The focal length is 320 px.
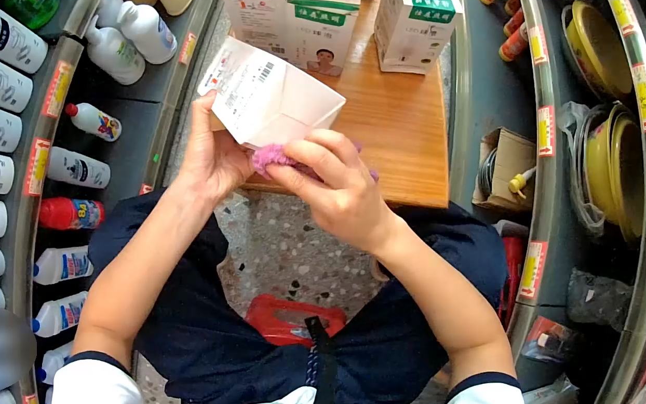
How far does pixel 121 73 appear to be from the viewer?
0.630m

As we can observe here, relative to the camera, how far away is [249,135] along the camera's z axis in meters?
0.262

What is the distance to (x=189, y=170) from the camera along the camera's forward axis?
0.303 meters

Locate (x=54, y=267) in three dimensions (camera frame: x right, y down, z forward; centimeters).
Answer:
(-56.8, 15.5, 49.9)

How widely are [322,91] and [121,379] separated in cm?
32.5

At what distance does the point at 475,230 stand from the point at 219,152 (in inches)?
13.90

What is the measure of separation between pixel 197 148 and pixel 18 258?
0.399 m

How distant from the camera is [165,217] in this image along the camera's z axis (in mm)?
306

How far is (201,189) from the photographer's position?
0.313 meters

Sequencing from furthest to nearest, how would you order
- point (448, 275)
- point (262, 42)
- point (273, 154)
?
point (262, 42)
point (448, 275)
point (273, 154)

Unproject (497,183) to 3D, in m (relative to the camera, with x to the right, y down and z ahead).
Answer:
(0.410, -0.036, 0.663)

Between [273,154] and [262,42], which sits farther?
[262,42]

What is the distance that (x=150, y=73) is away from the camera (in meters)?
0.719

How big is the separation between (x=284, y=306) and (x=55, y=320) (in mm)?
576

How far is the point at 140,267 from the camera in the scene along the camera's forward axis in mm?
299

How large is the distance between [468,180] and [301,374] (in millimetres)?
612

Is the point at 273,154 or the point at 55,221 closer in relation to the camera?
the point at 273,154

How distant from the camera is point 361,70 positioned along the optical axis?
46.3 cm

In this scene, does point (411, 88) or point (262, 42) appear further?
point (411, 88)

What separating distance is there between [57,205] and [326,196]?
23.61 inches

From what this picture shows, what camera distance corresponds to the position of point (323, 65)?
1.402 ft

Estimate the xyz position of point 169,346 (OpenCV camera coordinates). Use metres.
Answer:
(-0.236, 0.238, 0.431)

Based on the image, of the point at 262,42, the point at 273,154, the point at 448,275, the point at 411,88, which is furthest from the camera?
the point at 411,88
